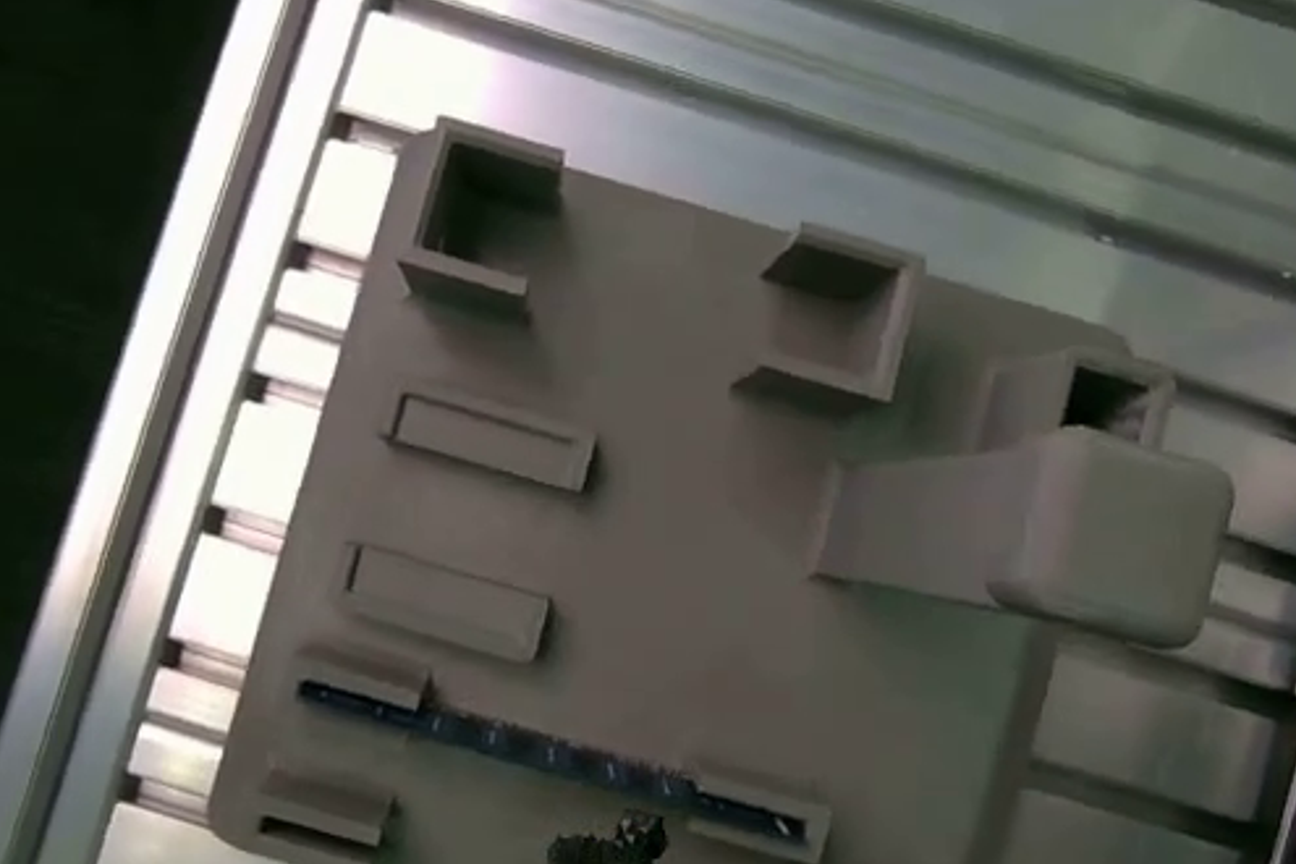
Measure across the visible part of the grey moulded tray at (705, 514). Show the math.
Actual size ≈ 20.9 cm
Opposite edges: (308, 472), (1022, 679)
Apparent size = sqrt((1022 - 308)^2 + (679 - 472)^2) = 743 px
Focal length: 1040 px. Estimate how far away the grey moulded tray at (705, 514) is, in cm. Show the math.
Depth = focal length * actual size / apparent size = 1040 * 20.9 / 743 = 29.3 cm
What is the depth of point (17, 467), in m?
1.086
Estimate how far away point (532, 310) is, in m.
0.293
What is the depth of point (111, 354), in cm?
109.2
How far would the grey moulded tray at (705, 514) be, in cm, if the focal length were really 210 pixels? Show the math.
Depth = focal length * actual size / apparent size = 210 * 20.9 / 743 = 5.9 cm
